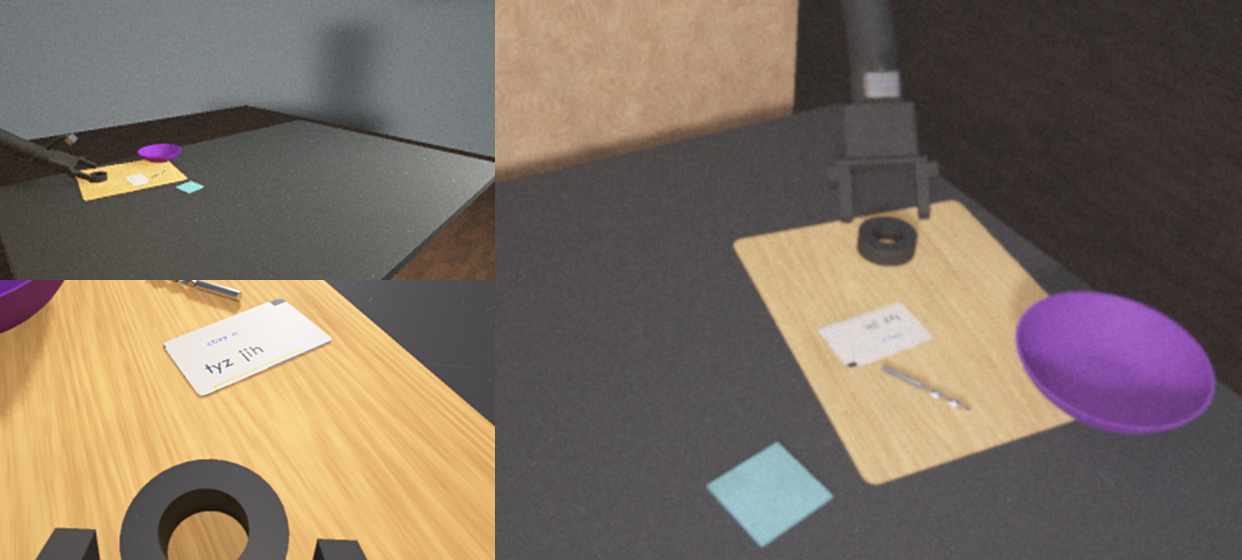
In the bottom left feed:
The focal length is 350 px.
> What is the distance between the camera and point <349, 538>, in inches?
Its depth is about 5.3 in.
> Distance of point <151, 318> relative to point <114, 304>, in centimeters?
About 3.6 cm apart.
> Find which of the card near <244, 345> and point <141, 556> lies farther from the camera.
It would be the card near <244, 345>.
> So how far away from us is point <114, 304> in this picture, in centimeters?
Looks like 24.9 cm.
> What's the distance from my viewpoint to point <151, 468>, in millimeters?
157 mm, roughly.
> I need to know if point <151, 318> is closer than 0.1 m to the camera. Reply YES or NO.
NO.
